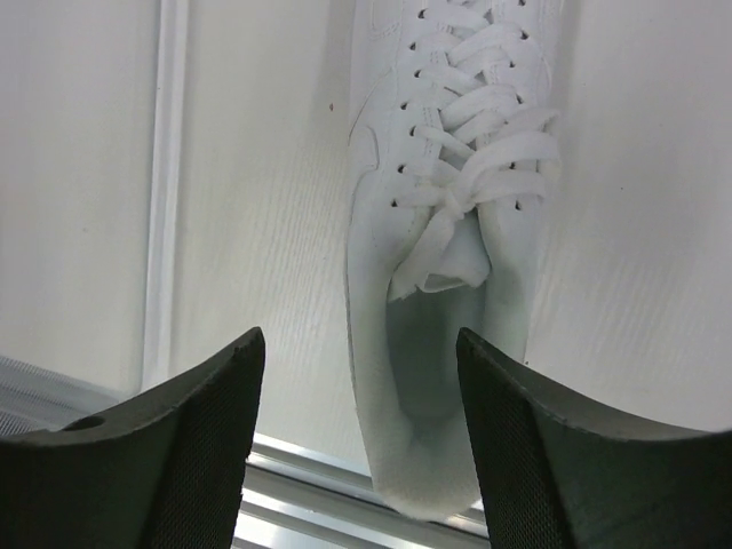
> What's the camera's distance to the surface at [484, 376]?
11.3 centimeters
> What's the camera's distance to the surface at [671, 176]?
22.0 centimeters
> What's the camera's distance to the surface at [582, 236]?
23.2 centimeters
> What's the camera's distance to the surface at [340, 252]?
25.5 centimeters
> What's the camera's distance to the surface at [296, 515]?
29.0 centimeters
